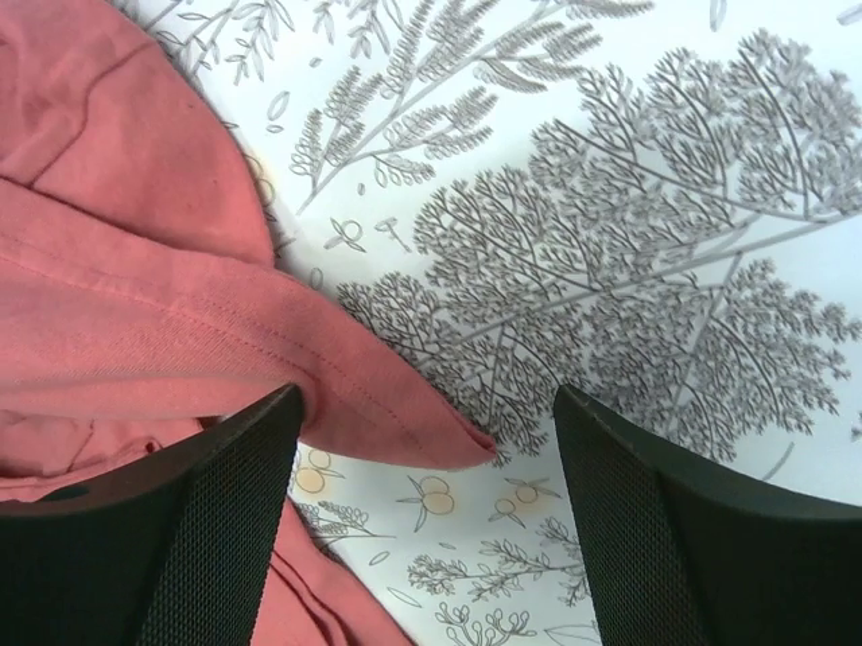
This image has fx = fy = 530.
the red cloth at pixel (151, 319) depth from viewpoint ... 0.14 m.
lateral move to align with the red cloth ... Left by 0.07 m.
